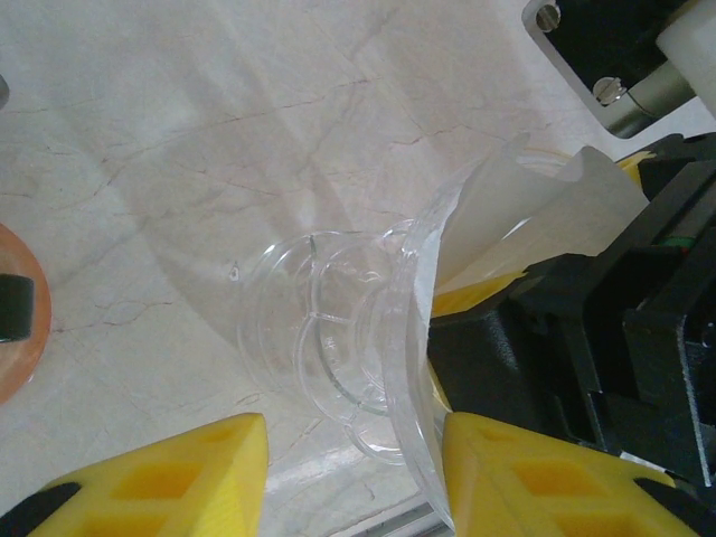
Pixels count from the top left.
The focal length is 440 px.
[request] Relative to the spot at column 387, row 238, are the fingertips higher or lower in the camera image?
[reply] lower
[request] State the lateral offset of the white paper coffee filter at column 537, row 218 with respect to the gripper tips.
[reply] right 6.9 cm
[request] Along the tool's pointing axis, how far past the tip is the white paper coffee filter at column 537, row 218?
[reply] 8.6 cm
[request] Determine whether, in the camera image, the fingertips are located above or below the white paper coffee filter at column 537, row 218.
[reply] below
